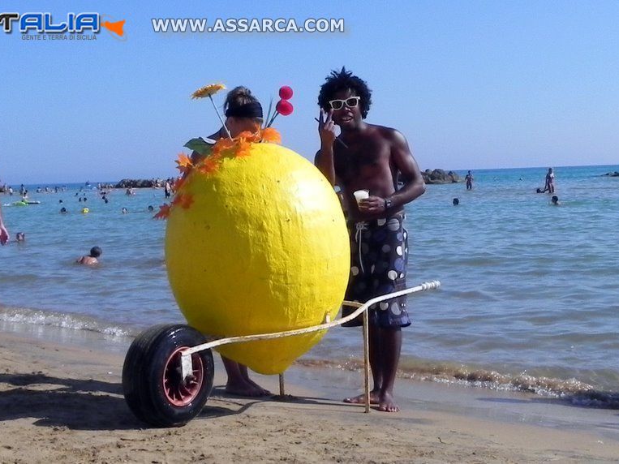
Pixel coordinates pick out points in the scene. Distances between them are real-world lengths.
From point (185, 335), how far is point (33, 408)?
104 cm

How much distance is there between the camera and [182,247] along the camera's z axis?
3.56 m

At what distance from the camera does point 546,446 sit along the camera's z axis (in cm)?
398

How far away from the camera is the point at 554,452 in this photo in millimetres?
3777

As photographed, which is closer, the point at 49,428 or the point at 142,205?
the point at 49,428

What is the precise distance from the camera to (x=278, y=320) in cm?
359

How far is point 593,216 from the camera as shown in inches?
832

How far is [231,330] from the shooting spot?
3609 mm

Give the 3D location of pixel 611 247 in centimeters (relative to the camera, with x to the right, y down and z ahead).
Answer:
(512, 27, 1287)

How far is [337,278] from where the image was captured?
12.2 feet

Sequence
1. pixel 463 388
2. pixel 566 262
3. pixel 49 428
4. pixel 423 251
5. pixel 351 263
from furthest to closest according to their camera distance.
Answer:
1. pixel 423 251
2. pixel 566 262
3. pixel 463 388
4. pixel 351 263
5. pixel 49 428

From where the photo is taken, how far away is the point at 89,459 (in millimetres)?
3050

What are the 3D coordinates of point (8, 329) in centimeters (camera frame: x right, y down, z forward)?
(-322, 104, 806)

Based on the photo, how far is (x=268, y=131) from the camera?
3.94 meters

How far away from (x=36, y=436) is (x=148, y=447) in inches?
21.0

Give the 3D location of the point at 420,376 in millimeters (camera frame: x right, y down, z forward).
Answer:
(878, 1144, 5982)

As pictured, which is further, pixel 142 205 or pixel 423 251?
pixel 142 205

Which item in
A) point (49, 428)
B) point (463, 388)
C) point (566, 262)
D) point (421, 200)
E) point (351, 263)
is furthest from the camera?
point (421, 200)

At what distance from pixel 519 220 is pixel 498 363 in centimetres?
1579

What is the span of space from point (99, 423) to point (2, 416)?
0.51 metres

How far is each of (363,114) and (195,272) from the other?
179cm

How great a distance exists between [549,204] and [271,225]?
28209mm

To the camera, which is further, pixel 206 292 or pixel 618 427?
pixel 618 427
